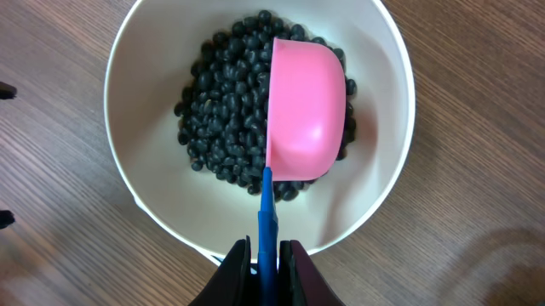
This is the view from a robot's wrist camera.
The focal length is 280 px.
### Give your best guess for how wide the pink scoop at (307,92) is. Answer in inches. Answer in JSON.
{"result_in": 1.6}

